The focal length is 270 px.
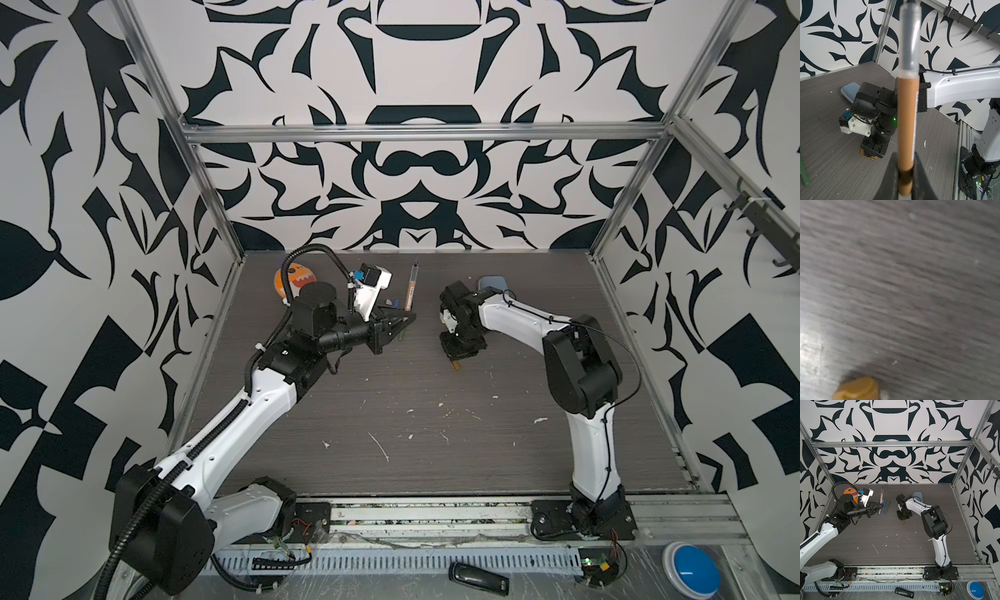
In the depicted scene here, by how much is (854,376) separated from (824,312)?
0.97 inches

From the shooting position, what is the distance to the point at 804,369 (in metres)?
0.09

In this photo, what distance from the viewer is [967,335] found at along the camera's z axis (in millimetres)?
90

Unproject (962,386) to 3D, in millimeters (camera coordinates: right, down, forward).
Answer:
(21, 29, 96)

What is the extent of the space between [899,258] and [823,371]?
0.154 ft

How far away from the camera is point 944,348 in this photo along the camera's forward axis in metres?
0.09

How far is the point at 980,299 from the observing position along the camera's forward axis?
8.5 centimetres

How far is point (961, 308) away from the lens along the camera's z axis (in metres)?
0.09

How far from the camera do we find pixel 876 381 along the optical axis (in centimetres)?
9.3

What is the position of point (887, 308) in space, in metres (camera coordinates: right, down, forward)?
(-0.005, 0.003, 0.086)

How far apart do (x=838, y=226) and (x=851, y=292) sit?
2.0 cm

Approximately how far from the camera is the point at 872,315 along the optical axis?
8.6 cm

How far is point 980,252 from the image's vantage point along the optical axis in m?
0.08

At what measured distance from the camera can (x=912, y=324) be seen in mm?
88

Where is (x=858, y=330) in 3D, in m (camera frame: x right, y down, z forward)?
(-0.014, 0.010, 0.088)
